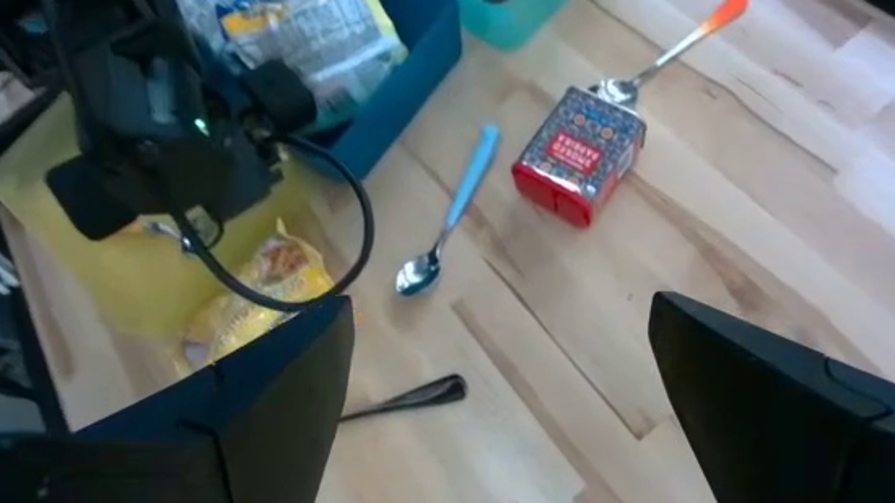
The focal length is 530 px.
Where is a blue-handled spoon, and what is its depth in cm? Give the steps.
Pixel: (420, 274)
Endpoints: (406, 296), (500, 134)
Size in the image = √((500 − 406)² + (296 − 134)²) = 187 px
Actual size ≈ 15.2 cm
Distance = focal length × actual size / size in the image = 530 × 15.2 / 187 = 43.1 cm
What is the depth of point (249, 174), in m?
0.344
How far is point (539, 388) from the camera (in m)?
0.371
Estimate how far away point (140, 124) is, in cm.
25.0
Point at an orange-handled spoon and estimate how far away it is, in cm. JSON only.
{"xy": [619, 90], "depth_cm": 42.1}
